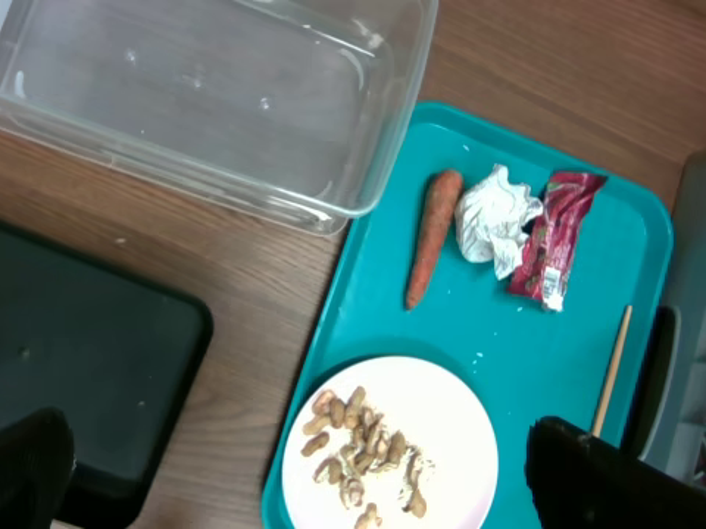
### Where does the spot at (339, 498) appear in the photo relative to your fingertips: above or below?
below

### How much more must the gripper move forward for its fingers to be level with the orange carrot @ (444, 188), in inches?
12.8

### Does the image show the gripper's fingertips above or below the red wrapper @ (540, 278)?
below

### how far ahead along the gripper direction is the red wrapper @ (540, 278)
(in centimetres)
30.2

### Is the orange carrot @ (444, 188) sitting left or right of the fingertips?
right

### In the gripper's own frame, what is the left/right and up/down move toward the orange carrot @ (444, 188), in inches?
right by 4.8 and down by 1.9

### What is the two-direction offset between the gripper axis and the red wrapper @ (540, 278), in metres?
right by 0.211 and down by 0.123

